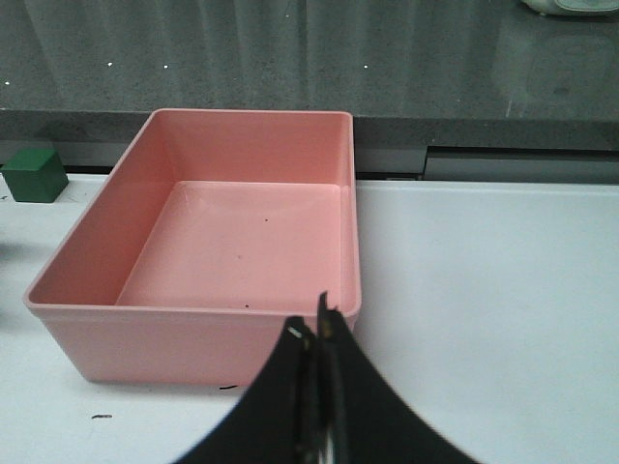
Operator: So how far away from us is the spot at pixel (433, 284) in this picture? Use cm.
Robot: 48.8 cm
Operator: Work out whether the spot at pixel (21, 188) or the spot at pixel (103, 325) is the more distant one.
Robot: the spot at pixel (21, 188)
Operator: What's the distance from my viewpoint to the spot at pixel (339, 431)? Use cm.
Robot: 6.9 cm
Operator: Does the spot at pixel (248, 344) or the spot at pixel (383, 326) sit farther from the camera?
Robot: the spot at pixel (383, 326)
